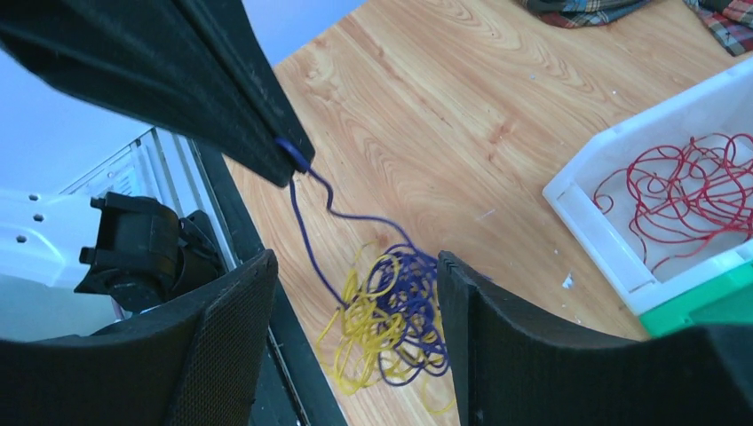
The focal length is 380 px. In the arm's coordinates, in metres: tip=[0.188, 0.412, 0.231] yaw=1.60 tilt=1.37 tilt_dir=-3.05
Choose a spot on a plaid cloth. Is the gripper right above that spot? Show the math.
Plaid cloth: at (566, 18)
Spot straight below the gripper: (438, 347)
Offset right in the image ≈ 0.176 m
Offset up in the image ≈ 0.349 m
Image right, in the arm's axes = (cos(yaw), sin(yaw)) = (cos(1.60), sin(1.60)) = (-0.029, 1.000)
Image up, in the arm's axes = (-sin(yaw), cos(yaw)) = (-1.000, -0.029)
Move = offset right × image right + offset up × image up = 0.176 × (-0.029, 1.000) + 0.349 × (-1.000, -0.029) = (-0.354, 0.166) m
Goal = tip + move = (0.188, 0.412) + (-0.354, 0.166) = (-0.166, 0.578) m
Distance to move = √((-0.354)² + 0.166²) = 0.391 m
Lined up (within 0.02 m)? 0.391 ≥ 0.02, so no
